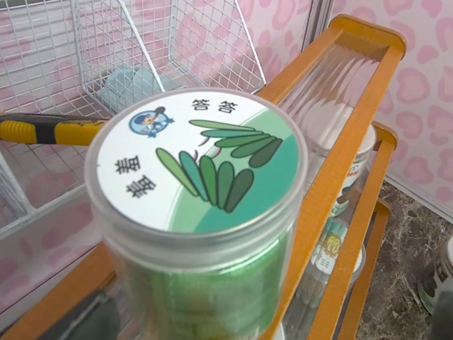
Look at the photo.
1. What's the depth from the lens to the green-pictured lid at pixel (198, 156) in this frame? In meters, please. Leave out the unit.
0.121
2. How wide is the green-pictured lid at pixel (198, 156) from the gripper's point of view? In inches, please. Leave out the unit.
2.9
